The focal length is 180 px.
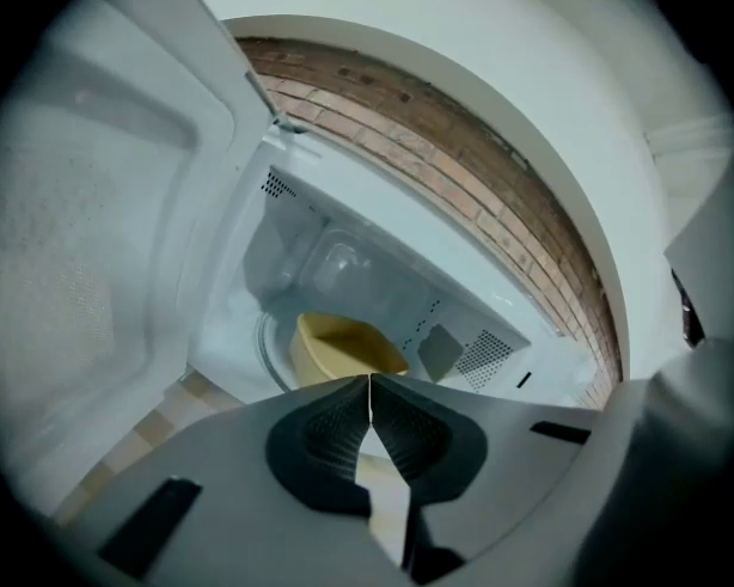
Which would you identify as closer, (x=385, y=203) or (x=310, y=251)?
(x=385, y=203)

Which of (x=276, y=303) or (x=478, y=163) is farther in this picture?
(x=478, y=163)

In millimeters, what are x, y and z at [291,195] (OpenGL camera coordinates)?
(-72, 94, -152)

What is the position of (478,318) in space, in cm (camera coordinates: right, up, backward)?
(16.7, -3.8, -24.5)

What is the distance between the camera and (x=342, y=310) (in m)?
0.409

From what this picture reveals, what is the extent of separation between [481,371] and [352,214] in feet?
0.758

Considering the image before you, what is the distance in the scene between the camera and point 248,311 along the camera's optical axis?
216 millimetres

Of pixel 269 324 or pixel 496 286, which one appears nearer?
pixel 496 286

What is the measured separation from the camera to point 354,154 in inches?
3.91

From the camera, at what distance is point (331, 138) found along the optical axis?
9.4 centimetres

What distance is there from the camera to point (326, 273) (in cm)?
38.6

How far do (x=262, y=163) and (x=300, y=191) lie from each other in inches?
2.35

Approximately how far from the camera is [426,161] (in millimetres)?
386

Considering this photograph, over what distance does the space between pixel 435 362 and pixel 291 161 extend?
0.322 meters

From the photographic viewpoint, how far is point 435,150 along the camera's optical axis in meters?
0.377

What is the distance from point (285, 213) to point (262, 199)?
0.204ft

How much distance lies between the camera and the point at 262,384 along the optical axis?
154mm

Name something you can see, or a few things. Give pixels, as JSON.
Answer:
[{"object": "yellow food container", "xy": [338, 349]}]
